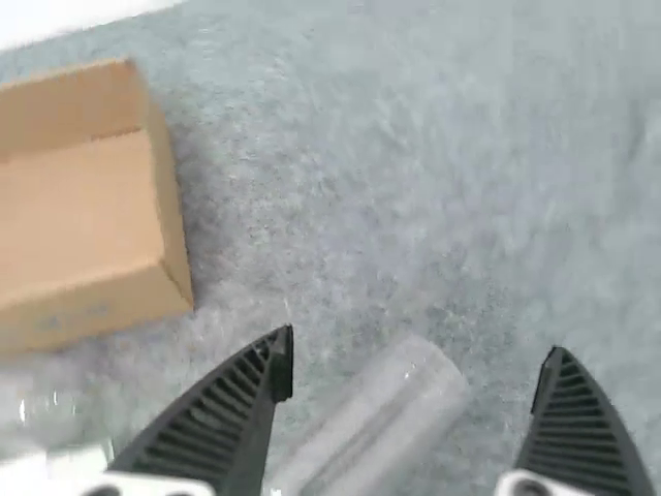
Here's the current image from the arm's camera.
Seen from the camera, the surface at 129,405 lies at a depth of 23cm.
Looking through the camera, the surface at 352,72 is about 37cm away.
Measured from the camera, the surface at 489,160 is 32cm away.
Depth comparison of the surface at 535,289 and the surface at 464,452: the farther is the surface at 535,289.
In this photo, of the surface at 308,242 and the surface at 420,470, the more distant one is the surface at 308,242.
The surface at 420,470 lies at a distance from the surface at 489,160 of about 20cm.
